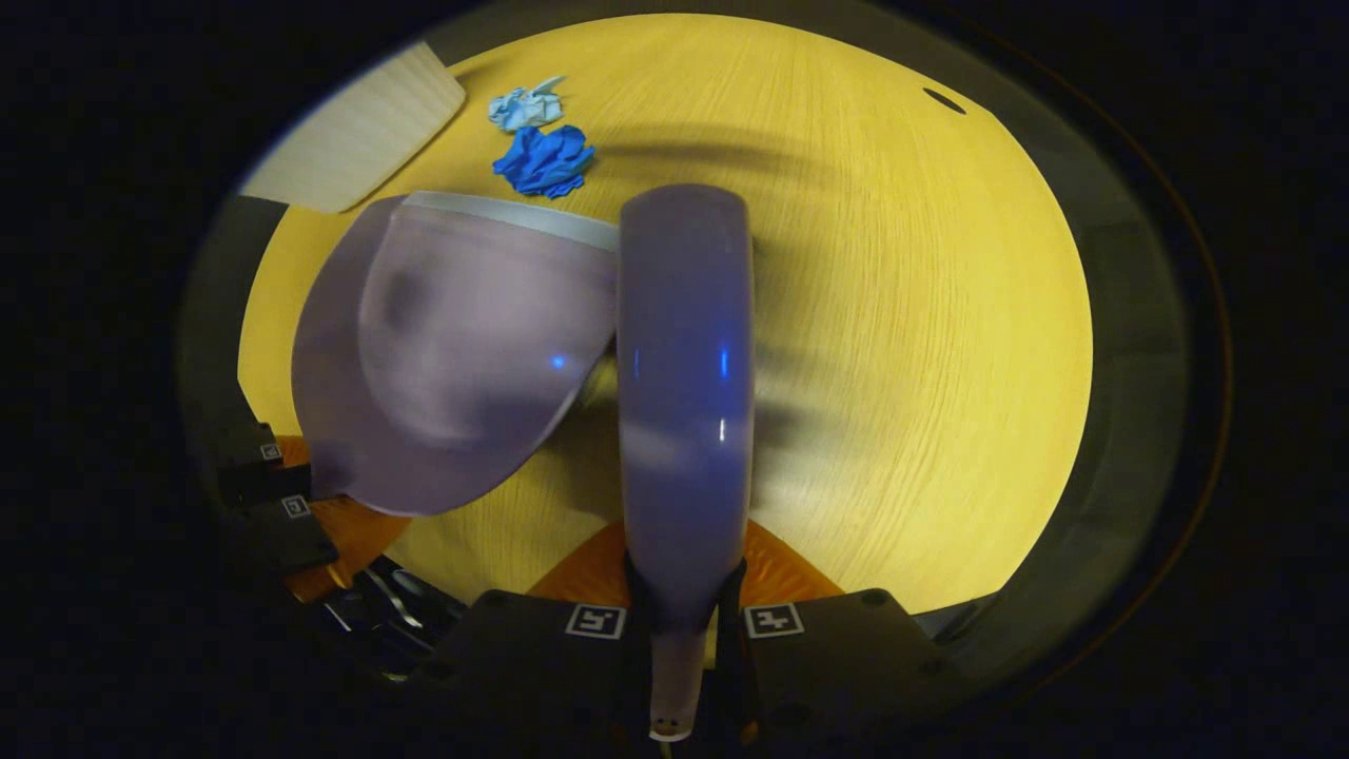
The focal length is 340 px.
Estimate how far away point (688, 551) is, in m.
0.083
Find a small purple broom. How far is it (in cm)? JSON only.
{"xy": [685, 358], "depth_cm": 7.9}
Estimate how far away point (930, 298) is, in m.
0.116
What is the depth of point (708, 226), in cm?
7.8
